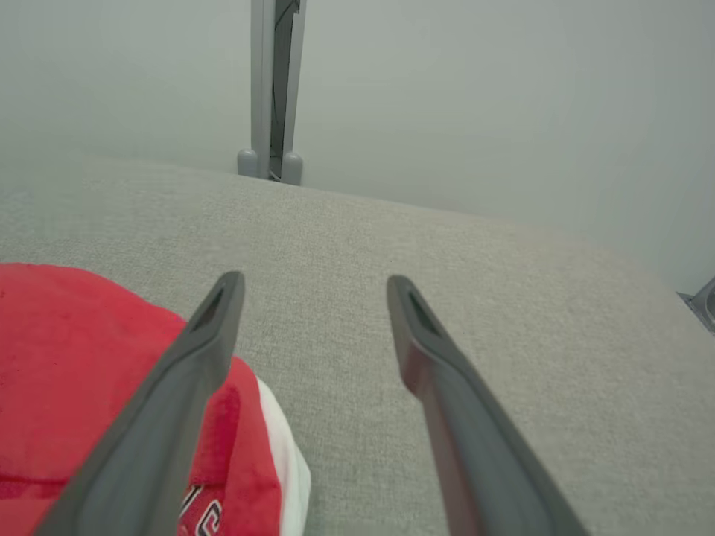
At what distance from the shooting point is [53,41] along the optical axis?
1.719 feet

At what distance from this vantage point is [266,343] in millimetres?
209

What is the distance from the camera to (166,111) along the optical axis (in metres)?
0.609

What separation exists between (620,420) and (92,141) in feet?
2.783

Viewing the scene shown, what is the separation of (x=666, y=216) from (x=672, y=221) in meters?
0.023

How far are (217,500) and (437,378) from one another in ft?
0.410

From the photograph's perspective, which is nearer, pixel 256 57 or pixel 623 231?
pixel 256 57

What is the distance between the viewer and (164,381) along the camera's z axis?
6.8cm

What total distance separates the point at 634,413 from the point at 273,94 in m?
0.633

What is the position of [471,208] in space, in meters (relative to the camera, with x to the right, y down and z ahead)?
(0.224, -0.119, 0.751)

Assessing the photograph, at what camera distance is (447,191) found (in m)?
0.727

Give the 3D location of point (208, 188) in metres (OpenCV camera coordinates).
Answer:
(-0.144, -0.077, 0.336)

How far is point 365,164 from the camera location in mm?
694

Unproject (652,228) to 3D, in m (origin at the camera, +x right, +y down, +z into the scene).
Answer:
(0.588, -0.080, 0.770)

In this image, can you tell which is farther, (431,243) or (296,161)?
(296,161)

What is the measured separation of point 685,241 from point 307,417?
3.059 ft

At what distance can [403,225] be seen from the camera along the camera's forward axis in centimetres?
35.2

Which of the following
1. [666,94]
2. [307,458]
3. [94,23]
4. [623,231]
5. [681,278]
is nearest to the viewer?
[307,458]

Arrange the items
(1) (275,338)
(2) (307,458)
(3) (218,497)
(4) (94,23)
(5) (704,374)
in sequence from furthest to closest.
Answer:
(4) (94,23) → (5) (704,374) → (1) (275,338) → (2) (307,458) → (3) (218,497)

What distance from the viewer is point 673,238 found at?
786mm

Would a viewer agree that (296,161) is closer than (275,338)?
No

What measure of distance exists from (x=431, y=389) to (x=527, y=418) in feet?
0.556

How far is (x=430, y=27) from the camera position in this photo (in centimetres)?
54.5
